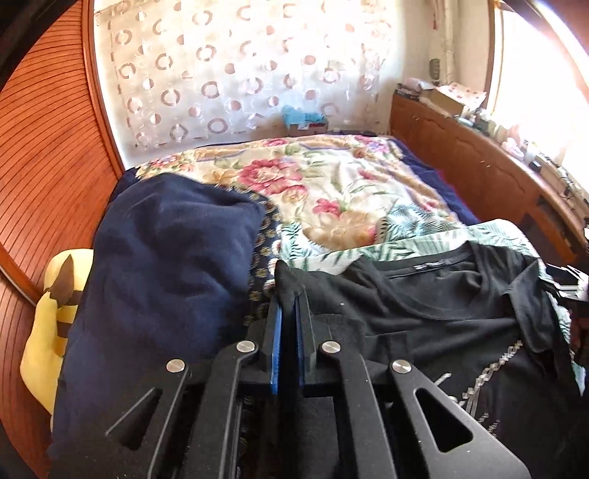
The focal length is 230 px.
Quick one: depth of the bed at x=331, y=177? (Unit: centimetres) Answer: 82.6 centimetres
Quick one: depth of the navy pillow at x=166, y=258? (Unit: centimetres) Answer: 13.9 centimetres
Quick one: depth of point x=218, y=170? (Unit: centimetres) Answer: 82.7 centimetres
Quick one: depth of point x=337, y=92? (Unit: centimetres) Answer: 145.4 centimetres
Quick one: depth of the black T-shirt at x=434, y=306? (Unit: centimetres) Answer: 20.1 centimetres
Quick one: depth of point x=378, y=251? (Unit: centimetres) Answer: 26.2 centimetres
